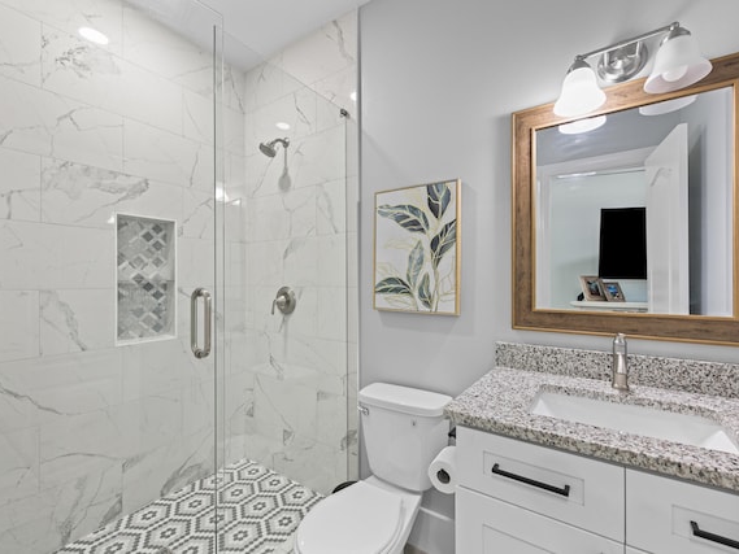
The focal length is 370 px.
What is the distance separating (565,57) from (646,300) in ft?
2.92

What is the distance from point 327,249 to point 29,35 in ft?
4.31

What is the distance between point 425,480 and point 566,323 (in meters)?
0.81

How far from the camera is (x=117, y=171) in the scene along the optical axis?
5.11 ft

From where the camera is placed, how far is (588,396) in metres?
1.10

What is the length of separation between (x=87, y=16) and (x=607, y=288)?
213cm

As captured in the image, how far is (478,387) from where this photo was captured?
3.83ft

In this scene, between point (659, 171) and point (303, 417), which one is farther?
point (303, 417)

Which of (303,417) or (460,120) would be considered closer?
(460,120)

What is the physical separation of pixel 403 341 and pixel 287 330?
1.86ft

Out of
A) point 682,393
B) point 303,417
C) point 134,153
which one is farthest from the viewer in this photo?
point 303,417

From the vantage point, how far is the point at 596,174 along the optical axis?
1235 mm

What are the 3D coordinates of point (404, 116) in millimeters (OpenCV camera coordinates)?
(167, -750, 1714)

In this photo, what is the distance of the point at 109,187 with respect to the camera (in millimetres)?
1535

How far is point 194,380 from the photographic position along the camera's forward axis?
5.84 feet

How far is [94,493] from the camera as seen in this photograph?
5.10 ft

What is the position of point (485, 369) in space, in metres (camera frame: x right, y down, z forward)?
(0.47, 0.37, 1.47)

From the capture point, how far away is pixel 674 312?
3.59ft

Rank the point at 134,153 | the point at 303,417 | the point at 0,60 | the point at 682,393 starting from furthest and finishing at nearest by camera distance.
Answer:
1. the point at 303,417
2. the point at 134,153
3. the point at 0,60
4. the point at 682,393

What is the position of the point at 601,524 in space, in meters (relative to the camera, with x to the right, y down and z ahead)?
(0.50, 0.54, 0.77)

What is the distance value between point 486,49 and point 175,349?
185 cm

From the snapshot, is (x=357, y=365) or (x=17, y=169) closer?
(x=17, y=169)

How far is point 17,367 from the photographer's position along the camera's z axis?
136cm
